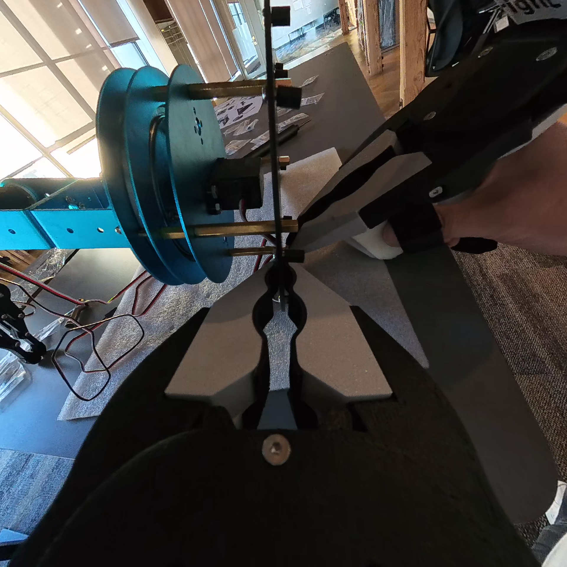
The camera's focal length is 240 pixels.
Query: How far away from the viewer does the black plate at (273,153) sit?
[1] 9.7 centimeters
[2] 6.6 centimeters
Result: [1] 9.7 centimeters
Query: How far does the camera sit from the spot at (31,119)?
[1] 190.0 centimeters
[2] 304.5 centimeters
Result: [2] 304.5 centimeters
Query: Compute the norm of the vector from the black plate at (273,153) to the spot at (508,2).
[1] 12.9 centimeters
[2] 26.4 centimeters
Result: [1] 12.9 centimeters
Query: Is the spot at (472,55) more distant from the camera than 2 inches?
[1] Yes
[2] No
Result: [1] Yes
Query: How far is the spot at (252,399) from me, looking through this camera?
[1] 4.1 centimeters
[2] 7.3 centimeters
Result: [2] 7.3 centimeters
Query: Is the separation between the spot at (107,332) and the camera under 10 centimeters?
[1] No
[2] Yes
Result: [1] No
